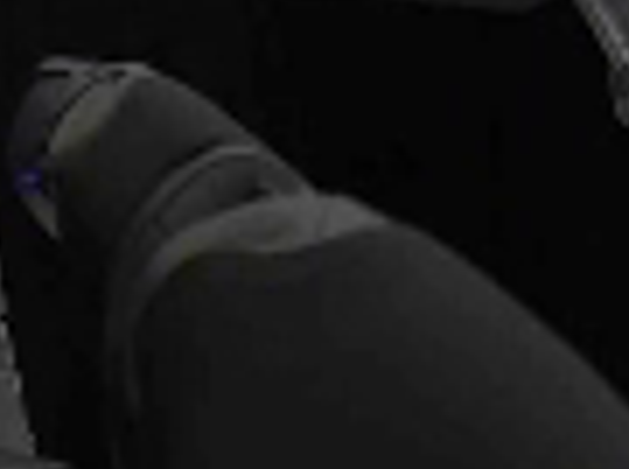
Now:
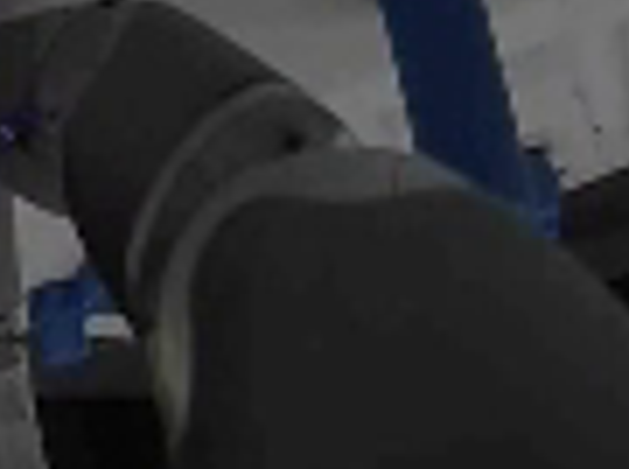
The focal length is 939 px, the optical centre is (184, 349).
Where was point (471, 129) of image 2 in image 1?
out of view
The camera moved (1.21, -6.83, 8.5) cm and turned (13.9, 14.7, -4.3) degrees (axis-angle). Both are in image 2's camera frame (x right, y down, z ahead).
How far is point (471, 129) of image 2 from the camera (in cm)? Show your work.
Match in image 1: out of view, so can't triangulate
Depth: about 13.3 cm
